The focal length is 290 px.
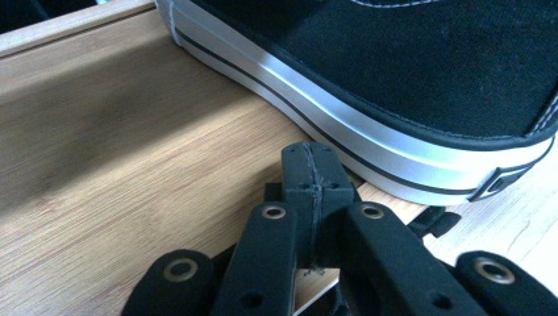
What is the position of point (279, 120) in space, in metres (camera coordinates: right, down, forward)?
(0.000, -0.018, 0.135)

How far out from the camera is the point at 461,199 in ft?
0.317

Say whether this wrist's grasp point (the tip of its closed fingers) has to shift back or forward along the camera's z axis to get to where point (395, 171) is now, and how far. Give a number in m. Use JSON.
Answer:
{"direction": "back", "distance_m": 0.019}

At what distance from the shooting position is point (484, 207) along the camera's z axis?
0.303 m

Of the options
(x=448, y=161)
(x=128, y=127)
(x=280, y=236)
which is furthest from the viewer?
(x=128, y=127)

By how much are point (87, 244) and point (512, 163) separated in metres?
0.142

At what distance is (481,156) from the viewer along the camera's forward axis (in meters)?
0.080

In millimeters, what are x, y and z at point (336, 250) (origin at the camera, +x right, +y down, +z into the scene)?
(16, 25, 78)

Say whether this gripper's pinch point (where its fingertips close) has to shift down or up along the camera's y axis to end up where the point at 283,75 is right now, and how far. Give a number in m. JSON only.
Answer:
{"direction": "up", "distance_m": 0.040}

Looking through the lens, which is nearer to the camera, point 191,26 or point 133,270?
point 133,270

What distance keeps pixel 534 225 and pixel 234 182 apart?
0.335 metres

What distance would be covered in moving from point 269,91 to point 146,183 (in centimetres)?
6.5

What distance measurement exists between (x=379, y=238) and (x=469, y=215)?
30.0cm

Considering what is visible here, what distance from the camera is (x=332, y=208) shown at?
2.98 inches

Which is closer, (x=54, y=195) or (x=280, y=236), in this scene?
(x=280, y=236)

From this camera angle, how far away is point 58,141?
131mm

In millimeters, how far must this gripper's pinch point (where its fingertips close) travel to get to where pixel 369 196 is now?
26

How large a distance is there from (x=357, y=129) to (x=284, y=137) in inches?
1.60

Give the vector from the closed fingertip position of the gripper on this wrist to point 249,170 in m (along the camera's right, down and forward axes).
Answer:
(-0.022, -0.002, 0.005)

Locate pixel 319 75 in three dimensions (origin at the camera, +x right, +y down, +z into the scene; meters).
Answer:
(0.014, -0.029, 0.100)

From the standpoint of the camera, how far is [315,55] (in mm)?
100

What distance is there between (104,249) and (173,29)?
0.122m

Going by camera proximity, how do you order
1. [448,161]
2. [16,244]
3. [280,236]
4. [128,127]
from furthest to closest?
[128,127]
[16,244]
[448,161]
[280,236]

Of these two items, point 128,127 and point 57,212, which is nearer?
point 57,212

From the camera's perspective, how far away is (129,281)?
9.4cm

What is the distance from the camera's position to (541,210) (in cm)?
30.0

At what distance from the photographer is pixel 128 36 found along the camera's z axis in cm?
18.0
